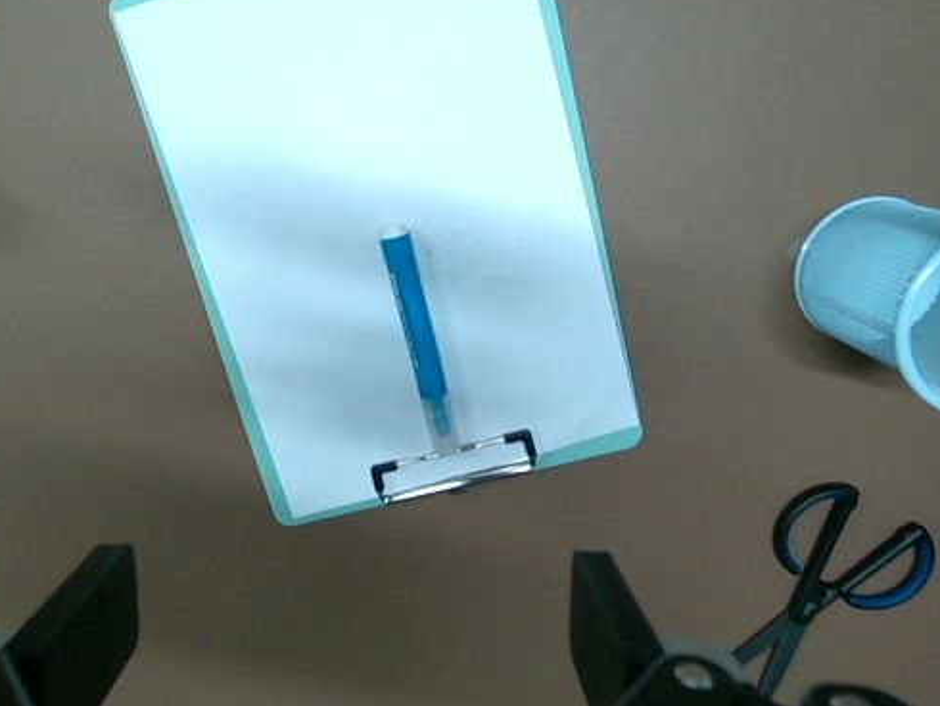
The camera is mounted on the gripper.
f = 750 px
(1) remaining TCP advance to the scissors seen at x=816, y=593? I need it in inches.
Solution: 10.3 inches.
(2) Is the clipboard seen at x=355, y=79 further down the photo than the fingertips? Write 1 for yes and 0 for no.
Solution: 0.
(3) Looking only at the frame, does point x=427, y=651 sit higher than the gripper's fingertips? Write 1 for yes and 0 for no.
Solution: 0.
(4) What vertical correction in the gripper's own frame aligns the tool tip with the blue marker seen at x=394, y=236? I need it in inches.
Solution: 2.6 inches up.
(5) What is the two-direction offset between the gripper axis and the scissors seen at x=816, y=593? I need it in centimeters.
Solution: 25.8 centimeters right, then 14.9 centimeters down.
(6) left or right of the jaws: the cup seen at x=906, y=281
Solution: Right.
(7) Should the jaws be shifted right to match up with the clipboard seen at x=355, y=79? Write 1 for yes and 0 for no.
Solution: 0
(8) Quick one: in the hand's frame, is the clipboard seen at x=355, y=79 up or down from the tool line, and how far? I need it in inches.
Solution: 5.8 inches up.
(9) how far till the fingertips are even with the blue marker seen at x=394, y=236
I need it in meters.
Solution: 0.238 meters.
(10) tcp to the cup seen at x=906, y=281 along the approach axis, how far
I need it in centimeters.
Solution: 15.4 centimeters.
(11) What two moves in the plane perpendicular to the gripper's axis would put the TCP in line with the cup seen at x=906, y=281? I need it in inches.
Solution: 8.8 inches right, then 2.0 inches up.
